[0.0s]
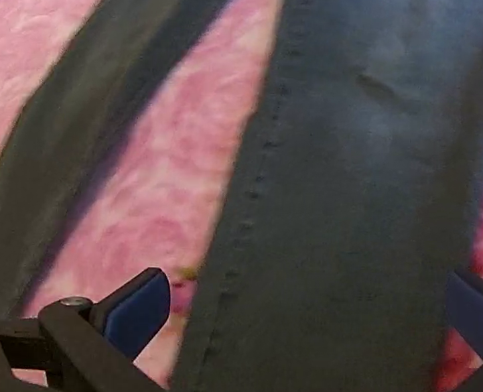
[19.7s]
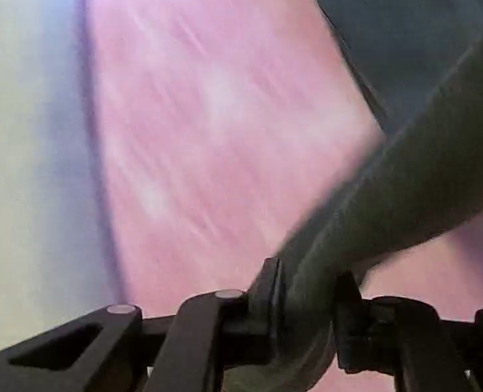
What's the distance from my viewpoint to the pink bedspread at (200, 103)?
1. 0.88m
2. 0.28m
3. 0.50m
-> 3
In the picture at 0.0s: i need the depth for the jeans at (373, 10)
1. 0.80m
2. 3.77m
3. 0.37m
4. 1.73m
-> 3
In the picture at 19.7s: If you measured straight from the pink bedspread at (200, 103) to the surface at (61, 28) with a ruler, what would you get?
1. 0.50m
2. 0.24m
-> 2
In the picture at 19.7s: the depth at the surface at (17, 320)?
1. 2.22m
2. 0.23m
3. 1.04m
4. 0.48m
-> 4
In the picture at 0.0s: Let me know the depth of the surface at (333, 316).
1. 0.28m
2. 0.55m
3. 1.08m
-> 1
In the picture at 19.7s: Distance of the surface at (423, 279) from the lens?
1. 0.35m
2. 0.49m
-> 1
